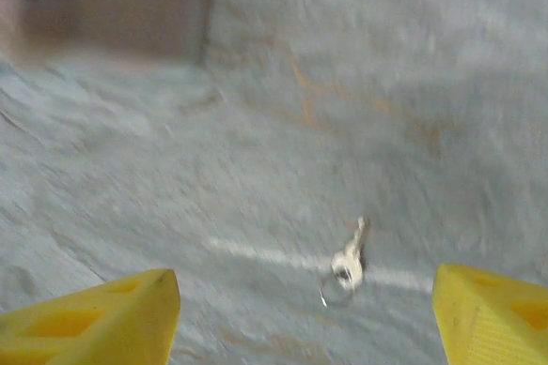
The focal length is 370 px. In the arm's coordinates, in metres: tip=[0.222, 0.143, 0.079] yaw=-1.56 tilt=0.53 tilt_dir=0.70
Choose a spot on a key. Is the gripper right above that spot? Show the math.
Key: at (352, 250)
Going straight down, the gripper lands at: (359, 224)
Gap right in the image ~ -0.002 m
Gap up in the image ~ -0.011 m
Image right, in the arm's axes = (cos(yaw), sin(yaw)) = (cos(-1.56), sin(-1.56)) = (0.011, -1.000)
Image up, in the arm's axes = (-sin(yaw), cos(yaw)) = (1.000, 0.011)
Move = gap right * image right + gap up * image up = -0.002 * (0.011, -1.000) + (-0.011) * (1.000, 0.011) = (-0.011, 0.002) m
New position = tip + move = (0.222, 0.143) + (-0.011, 0.002) = (0.211, 0.145) m
Distance to move = sqrt((-0.011)**2 + 0.002**2) = 0.011 m
Lined up (within 0.02 m)? 0.011 < 0.02, so yes
